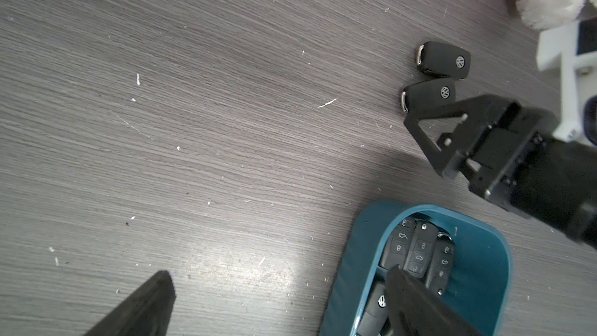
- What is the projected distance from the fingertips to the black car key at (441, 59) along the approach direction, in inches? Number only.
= 8.5
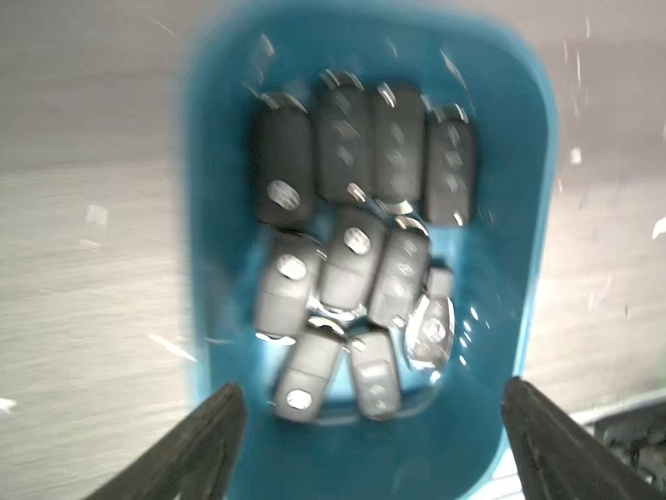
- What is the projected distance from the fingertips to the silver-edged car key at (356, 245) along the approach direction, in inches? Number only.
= 3.4
